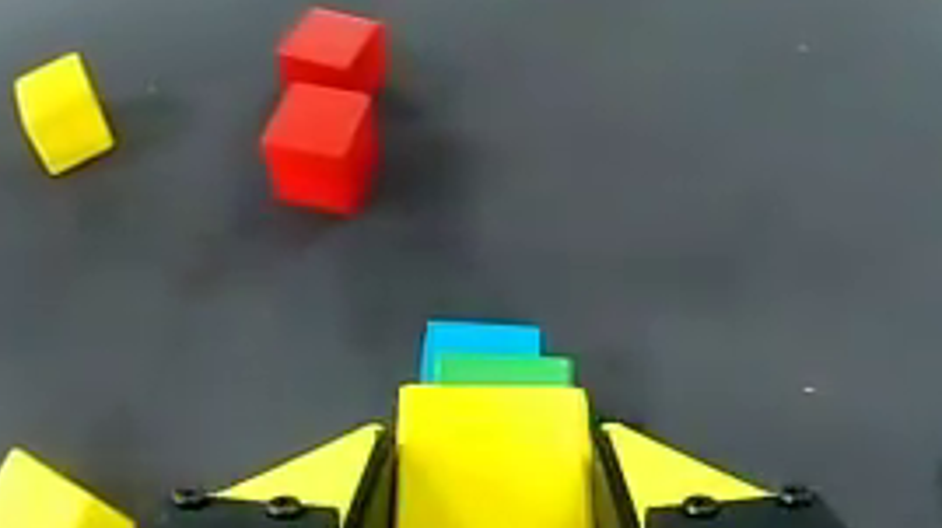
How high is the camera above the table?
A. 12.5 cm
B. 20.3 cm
B. 20.3 cm
